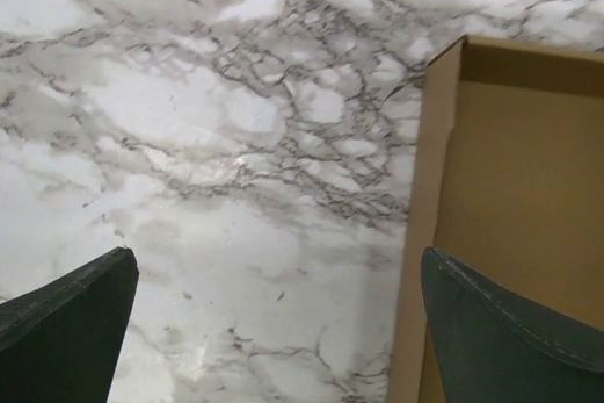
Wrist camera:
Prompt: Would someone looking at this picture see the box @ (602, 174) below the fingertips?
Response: no

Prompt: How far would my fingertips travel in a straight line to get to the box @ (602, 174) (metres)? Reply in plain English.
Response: approx 0.257 m

